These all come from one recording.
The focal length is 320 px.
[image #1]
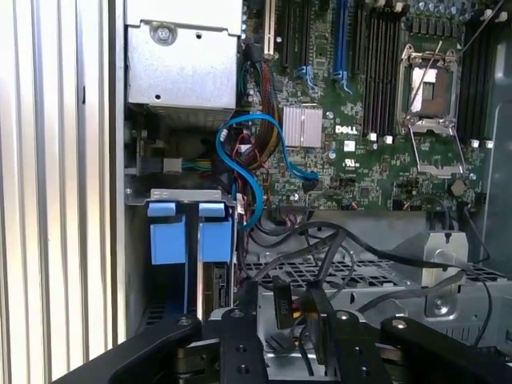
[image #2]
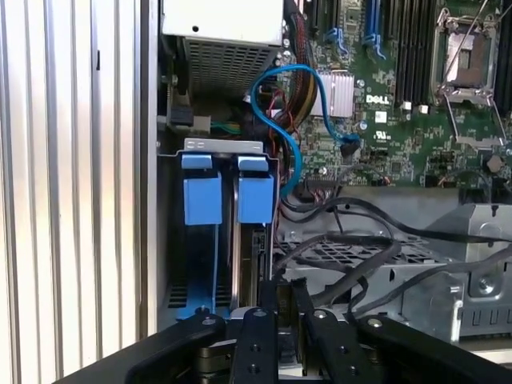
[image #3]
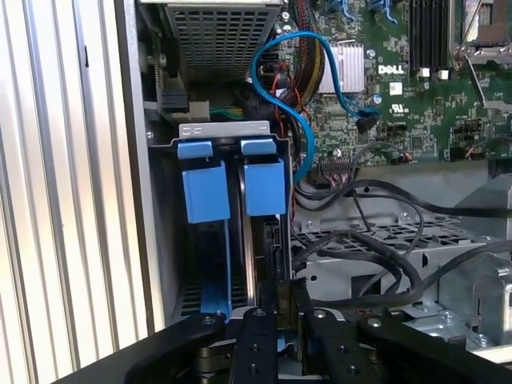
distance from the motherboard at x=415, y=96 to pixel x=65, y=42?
33.0 cm
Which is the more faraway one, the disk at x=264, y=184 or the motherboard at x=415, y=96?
the motherboard
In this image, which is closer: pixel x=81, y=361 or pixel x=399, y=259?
pixel x=399, y=259
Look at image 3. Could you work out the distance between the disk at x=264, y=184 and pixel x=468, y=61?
28.7 cm
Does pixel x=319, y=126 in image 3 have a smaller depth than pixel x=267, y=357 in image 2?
no
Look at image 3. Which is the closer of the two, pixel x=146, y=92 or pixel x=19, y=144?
pixel x=146, y=92
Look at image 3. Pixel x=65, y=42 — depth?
27.4 cm
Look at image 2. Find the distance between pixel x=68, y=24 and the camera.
29.0 cm
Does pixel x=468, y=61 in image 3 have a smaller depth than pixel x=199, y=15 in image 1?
no
